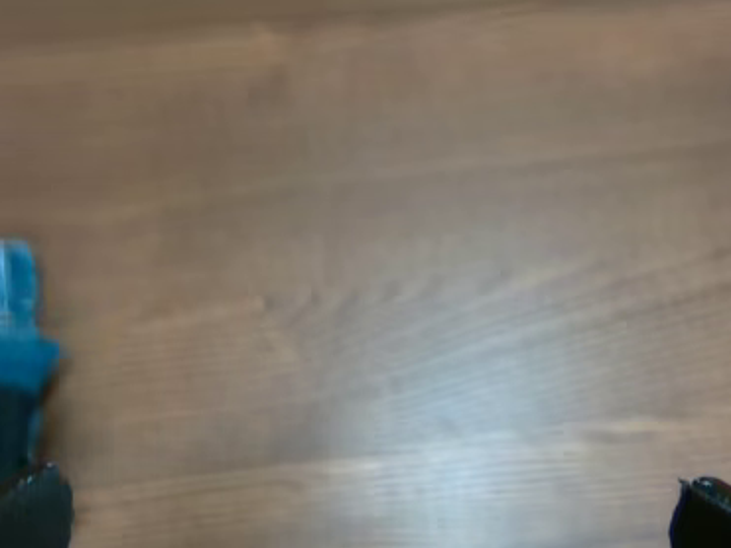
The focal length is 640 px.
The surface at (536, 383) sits 46.2 cm from the camera.
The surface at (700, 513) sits 8.8 cm from the camera.
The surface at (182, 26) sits 55.7 cm from the camera.
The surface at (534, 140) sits 53.3 cm from the camera.
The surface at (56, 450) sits 43.7 cm from the camera.
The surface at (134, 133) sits 52.5 cm from the camera.
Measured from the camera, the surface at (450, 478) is 43.7 cm away.
